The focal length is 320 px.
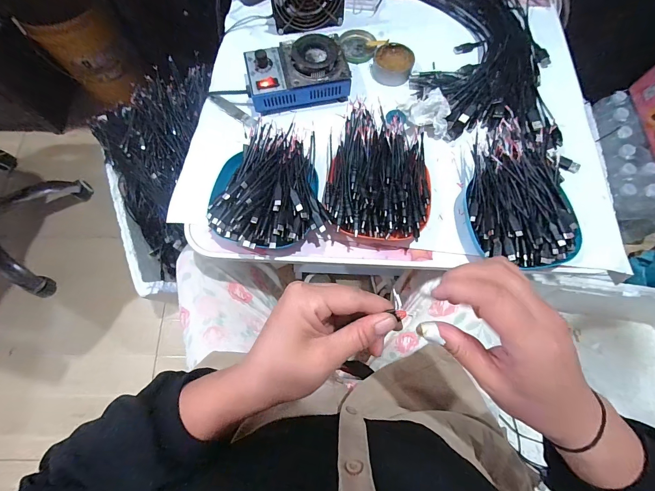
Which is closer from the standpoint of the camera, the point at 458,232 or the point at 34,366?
the point at 458,232

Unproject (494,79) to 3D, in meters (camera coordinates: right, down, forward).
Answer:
(0.259, -0.257, 0.491)

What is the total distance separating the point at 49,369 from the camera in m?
0.859

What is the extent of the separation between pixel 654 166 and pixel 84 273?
1707 mm

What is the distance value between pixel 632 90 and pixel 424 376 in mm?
986

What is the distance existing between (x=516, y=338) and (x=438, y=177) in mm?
317

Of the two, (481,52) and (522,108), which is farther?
(481,52)

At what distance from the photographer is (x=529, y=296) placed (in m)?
0.200

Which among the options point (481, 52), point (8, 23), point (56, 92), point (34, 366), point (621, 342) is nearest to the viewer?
point (481, 52)

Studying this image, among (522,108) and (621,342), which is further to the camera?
(621,342)

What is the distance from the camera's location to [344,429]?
274 millimetres

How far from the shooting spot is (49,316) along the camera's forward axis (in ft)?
3.108

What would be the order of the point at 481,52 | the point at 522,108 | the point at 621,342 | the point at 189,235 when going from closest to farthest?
the point at 189,235, the point at 522,108, the point at 481,52, the point at 621,342

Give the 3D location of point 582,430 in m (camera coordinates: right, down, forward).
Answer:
(0.168, 0.121, 0.208)

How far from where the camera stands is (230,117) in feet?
1.617

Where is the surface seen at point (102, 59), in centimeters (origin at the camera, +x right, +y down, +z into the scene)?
(-73.8, -61.0, 103.7)

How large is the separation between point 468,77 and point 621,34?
0.675m

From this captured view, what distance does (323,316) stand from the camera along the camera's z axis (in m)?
0.220

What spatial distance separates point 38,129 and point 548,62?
58.00 inches

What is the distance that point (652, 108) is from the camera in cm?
78.9

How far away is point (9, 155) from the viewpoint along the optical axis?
3.427 ft

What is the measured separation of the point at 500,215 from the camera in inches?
15.23
